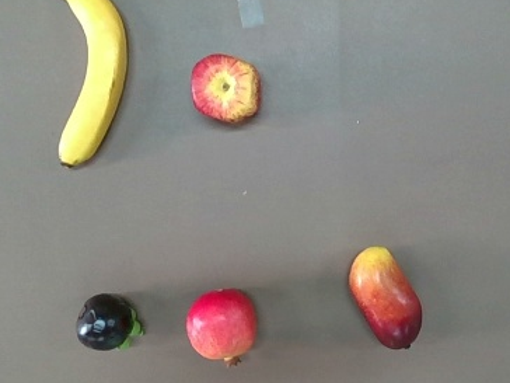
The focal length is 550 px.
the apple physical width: 2.6 inches
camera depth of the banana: 21.7 inches
